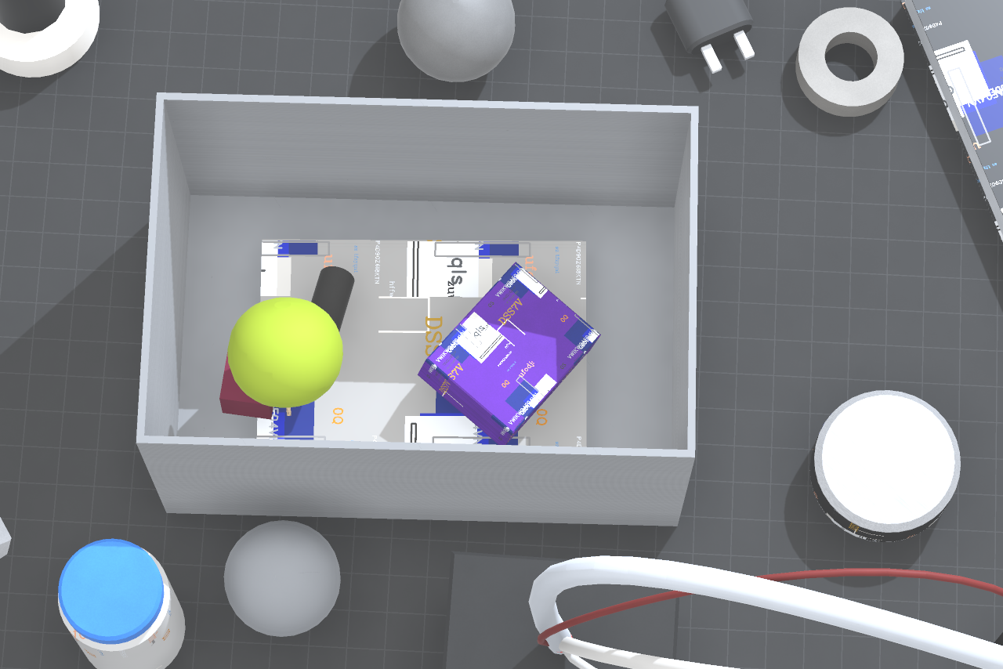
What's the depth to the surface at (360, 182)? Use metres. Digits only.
1.92
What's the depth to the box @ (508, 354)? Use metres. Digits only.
1.87
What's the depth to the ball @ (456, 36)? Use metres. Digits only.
1.91
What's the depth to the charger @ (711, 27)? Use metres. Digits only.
1.95
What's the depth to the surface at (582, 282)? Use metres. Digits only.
1.91
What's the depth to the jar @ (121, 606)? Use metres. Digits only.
1.76
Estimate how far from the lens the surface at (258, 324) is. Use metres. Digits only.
1.80
